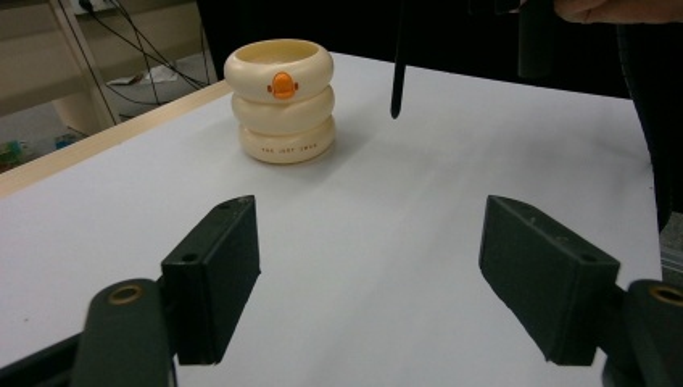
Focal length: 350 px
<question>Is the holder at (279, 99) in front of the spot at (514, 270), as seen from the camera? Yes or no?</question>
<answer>No</answer>
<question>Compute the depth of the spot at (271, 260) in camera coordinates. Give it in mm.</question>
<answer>In this image, the depth of the spot at (271, 260) is roughly 256 millimetres.</answer>
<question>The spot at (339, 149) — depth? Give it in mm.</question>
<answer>From the lens, the spot at (339, 149) is about 378 millimetres away.</answer>
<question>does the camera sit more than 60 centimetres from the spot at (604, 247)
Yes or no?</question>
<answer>No</answer>
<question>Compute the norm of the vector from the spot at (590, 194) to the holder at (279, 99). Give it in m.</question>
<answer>distance from the spot at (590, 194) to the holder at (279, 99) is roughly 0.290 metres</answer>
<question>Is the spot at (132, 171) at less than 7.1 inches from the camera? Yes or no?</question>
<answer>No</answer>
